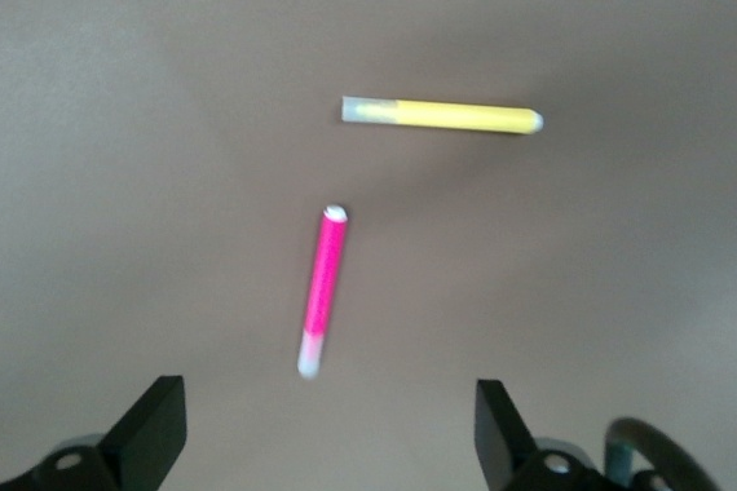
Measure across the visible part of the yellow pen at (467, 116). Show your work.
Physical size ≈ 13.3 cm
Opposite edges: (343, 108), (542, 122)
Size in the image = √((542 − 343)² + (122 − 108)²) = 199 px
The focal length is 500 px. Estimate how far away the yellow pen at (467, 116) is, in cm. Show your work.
Depth = focal length × physical size / size in the image = 500 × 13.3 / 199 = 33.4 cm
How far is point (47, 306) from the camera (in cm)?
34.9
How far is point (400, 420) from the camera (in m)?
0.41
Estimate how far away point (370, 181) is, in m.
0.34
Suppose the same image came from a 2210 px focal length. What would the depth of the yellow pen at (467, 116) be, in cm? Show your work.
Depth = focal length × physical size / size in the image = 2210 × 13.3 / 199 = 147.7 cm
